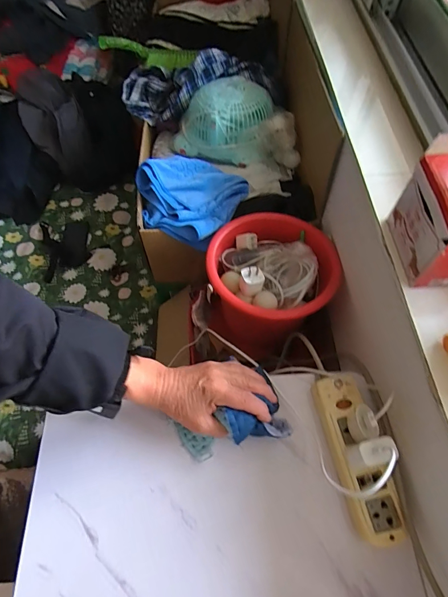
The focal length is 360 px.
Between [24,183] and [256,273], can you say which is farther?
[24,183]

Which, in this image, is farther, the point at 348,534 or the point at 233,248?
the point at 233,248

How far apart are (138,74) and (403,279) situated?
0.862 m

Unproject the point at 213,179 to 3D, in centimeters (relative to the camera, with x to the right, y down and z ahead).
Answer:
(-2.1, -23.3, 69.6)

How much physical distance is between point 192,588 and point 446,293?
43.0 centimetres

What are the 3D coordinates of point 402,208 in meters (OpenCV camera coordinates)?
(0.203, -0.103, 0.405)

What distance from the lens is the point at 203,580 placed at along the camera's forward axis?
0.394 m

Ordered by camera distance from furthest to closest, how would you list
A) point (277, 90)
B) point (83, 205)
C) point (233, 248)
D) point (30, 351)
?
point (83, 205)
point (277, 90)
point (233, 248)
point (30, 351)

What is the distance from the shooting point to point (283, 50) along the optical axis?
84.2 cm

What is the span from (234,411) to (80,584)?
251 millimetres

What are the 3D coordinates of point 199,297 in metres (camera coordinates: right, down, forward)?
(-0.051, -0.002, 0.733)

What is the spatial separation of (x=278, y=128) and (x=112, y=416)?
61.5 centimetres

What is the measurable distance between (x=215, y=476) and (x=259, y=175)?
567 mm

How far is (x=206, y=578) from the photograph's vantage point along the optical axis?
1.296ft

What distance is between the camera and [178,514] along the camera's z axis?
42.3 cm

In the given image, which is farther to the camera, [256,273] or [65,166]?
[65,166]

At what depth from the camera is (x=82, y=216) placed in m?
1.062

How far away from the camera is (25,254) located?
997mm

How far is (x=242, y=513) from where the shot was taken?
0.428 meters

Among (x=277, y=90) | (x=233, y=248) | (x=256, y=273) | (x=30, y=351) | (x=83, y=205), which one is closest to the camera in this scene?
(x=30, y=351)

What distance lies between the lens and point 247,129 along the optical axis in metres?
0.729

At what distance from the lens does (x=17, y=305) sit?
1.108ft

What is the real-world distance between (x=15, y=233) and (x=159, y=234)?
63.0 centimetres
